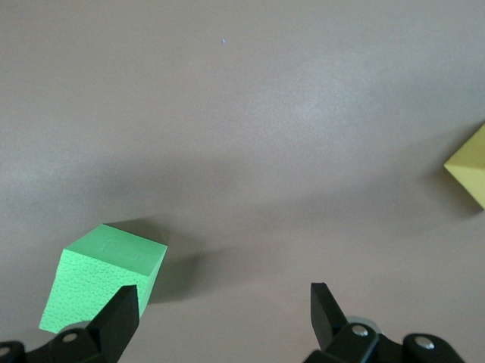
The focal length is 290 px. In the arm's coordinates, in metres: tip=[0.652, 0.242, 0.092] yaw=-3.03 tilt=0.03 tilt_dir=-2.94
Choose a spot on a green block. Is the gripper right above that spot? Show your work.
Green block: pixel (110, 259)
Spot straight below the gripper: (227, 238)
Offset right in the picture ≈ -0.081 m
Offset up in the picture ≈ 0.003 m
Picture right, in the arm's axes = (cos(yaw), sin(yaw)) = (cos(-3.03), sin(-3.03)) = (-0.994, -0.111)
Picture up, in the arm's axes = (-sin(yaw), cos(yaw)) = (0.111, -0.994)
Move = offset right × picture right + offset up × picture up = -0.081 × (-0.994, -0.111) + 0.003 × (0.111, -0.994) = (0.081, 0.006) m
Target = tip + move = (0.652, 0.242) + (0.081, 0.006) = (0.733, 0.248) m
Distance to move = √(0.081² + 0.006²) = 0.081 m
Lined up (within 0.02 m)? 0.081 ≥ 0.02, so no
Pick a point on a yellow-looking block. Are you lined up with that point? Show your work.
Yellow-looking block: pixel (465, 165)
Spot straight below the gripper: (227, 238)
Offset right in the picture ≈ 0.197 m
Offset up in the picture ≈ 0.061 m
Picture right, in the arm's axes = (cos(yaw), sin(yaw)) = (cos(-3.03), sin(-3.03)) = (-0.994, -0.111)
Picture up, in the arm's axes = (-sin(yaw), cos(yaw)) = (0.111, -0.994)
Move = offset right × picture right + offset up × picture up = 0.197 × (-0.994, -0.111) + 0.061 × (0.111, -0.994) = (-0.189, -0.083) m
Target = tip + move = (0.652, 0.242) + (-0.189, -0.083) = (0.463, 0.159) m
Distance to move = √((-0.189)² + (-0.083)²) = 0.206 m
Lined up (within 0.02 m)? 0.206 ≥ 0.02, so no
